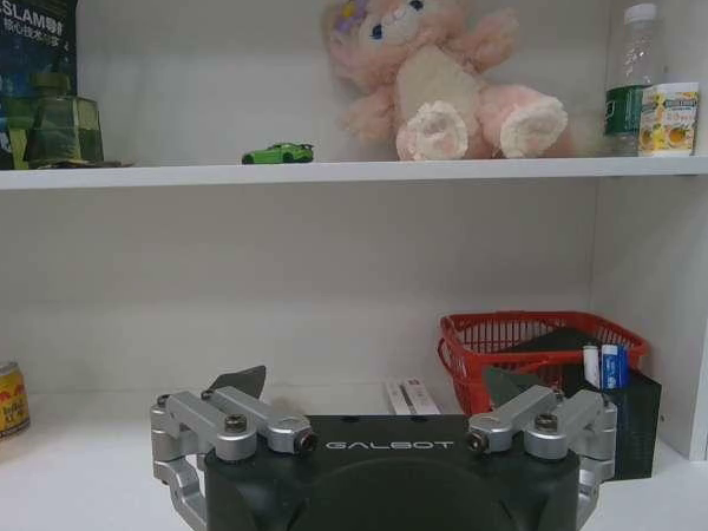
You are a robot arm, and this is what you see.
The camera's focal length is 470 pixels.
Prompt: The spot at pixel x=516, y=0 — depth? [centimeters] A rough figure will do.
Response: 66 cm

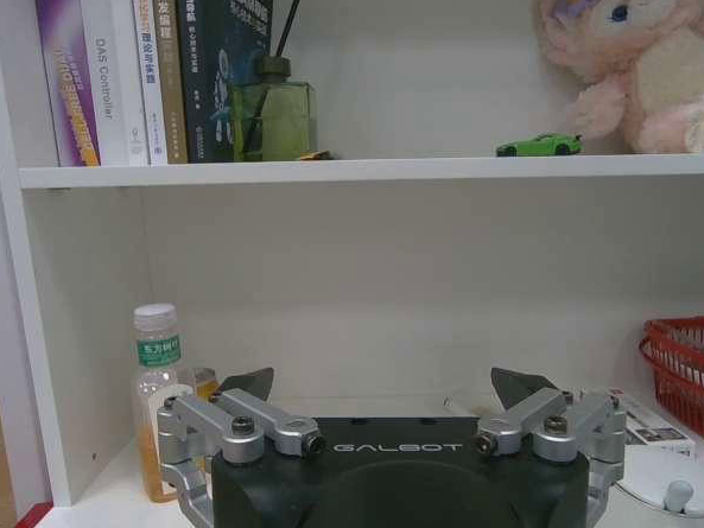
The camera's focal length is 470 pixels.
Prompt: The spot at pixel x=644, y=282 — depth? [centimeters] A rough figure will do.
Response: 68 cm

